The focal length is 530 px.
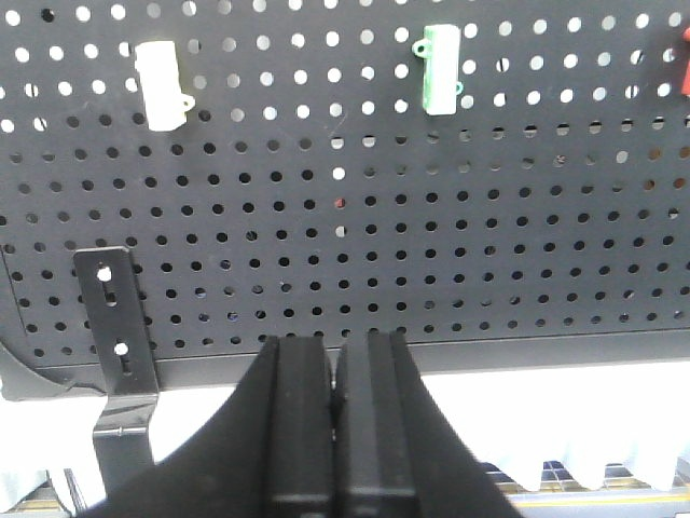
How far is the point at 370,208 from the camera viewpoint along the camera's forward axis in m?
0.279

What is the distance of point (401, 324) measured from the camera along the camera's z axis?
30.5 centimetres

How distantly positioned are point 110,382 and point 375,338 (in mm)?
255

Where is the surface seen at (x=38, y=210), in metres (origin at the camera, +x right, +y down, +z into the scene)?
(-0.151, -0.013, 0.275)

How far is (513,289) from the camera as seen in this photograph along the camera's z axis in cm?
29.8

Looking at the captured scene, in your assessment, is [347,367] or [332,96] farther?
[332,96]

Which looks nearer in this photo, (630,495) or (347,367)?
(347,367)

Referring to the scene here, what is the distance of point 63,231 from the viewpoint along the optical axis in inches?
11.00

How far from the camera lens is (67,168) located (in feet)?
0.877

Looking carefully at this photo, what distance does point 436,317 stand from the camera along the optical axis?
0.304 meters

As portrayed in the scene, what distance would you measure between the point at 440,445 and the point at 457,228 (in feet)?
0.712

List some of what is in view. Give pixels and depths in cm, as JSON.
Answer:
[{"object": "white clip", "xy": [163, 85], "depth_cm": 24.0}, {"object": "black slotted bracket", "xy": [113, 314], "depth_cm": 29.5}, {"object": "green clip", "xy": [442, 67], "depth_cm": 23.9}]

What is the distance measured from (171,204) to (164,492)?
22.6cm

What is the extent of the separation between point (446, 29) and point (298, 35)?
6.8cm

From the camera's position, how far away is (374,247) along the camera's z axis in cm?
28.7

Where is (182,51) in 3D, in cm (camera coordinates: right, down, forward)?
(-7.0, -8.6, 24.8)

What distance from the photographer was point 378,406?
8.5 centimetres

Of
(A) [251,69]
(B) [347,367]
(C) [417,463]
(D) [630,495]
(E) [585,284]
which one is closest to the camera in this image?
(C) [417,463]
